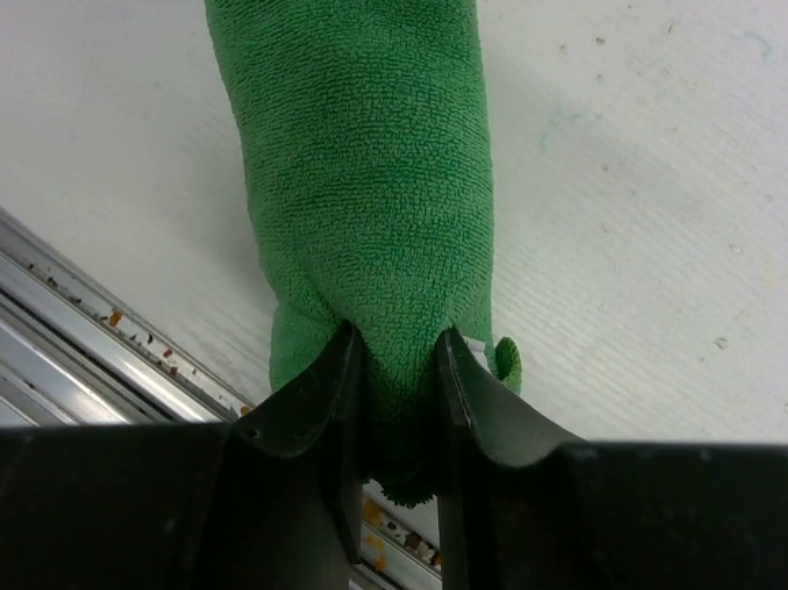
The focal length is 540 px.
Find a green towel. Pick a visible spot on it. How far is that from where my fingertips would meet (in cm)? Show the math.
Where the fingertips would meet: at (400, 336), depth ≈ 14.9 cm
Green towel: at (345, 36), depth ≈ 12.9 cm
Forward = object depth - fingertip depth = 12.9 - 14.9 = -2.0 cm
Right of the fingertips ≈ -1.3 cm
Down from the fingertips ≈ -7.5 cm
Distance = √(forward² + right² + down²) = √((-2.0)² + (-1.3)² + (-7.5)²) = 7.9 cm
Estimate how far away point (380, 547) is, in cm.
17.4
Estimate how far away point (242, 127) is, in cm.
14.2
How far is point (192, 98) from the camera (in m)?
0.196
